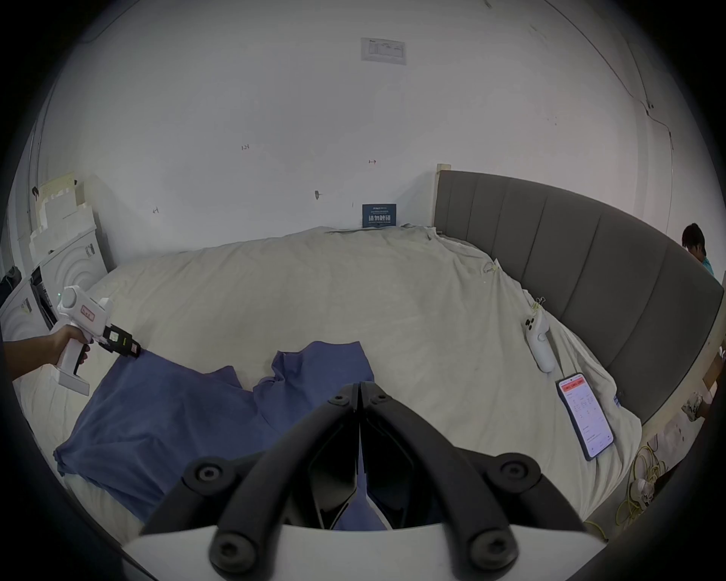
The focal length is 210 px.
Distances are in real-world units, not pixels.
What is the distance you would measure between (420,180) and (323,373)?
104.1 centimetres

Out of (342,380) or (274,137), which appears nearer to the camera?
(342,380)

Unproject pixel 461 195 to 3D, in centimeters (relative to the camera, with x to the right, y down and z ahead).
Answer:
(38.0, -37.0, 72.5)

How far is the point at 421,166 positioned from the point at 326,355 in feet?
3.384

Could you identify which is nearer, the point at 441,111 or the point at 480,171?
the point at 441,111

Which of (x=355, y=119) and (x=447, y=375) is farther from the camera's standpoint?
(x=355, y=119)

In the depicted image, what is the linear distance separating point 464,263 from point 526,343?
319 mm

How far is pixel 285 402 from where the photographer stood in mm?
254

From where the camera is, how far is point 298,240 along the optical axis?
870mm

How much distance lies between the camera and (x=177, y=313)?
1.377ft

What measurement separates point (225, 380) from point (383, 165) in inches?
41.18

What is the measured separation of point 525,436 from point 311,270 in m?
0.613

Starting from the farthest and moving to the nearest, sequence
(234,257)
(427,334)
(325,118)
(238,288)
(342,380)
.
(325,118), (234,257), (238,288), (427,334), (342,380)

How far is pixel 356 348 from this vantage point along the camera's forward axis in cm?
35.3

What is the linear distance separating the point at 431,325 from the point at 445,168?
857 millimetres

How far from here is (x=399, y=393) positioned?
0.287 meters

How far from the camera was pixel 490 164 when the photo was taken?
97.2 cm

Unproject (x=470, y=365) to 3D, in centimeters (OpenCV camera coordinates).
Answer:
(17.6, 12.4, 31.4)

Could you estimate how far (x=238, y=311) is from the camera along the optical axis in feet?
1.445

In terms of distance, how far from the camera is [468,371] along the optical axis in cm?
30.6

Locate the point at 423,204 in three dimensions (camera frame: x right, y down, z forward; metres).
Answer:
(0.320, -0.462, 1.059)

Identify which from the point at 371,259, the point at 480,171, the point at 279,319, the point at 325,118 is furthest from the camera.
the point at 480,171

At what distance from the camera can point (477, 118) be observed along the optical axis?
822 mm
